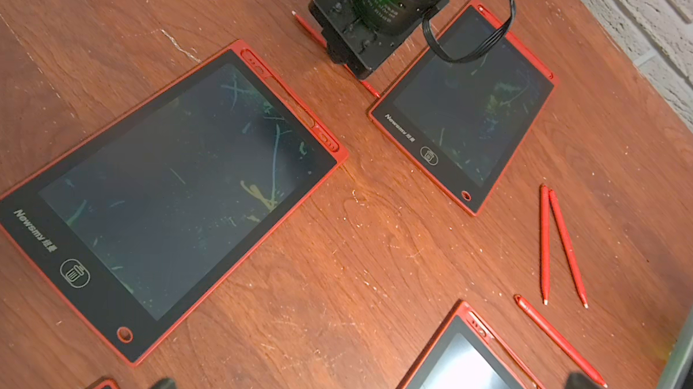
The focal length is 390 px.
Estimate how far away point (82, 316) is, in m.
0.260
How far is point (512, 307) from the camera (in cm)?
35.9
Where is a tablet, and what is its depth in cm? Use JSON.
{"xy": [135, 223], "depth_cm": 28.6}
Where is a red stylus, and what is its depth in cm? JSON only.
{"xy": [545, 254], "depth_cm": 38.4}
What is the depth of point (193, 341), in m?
0.275
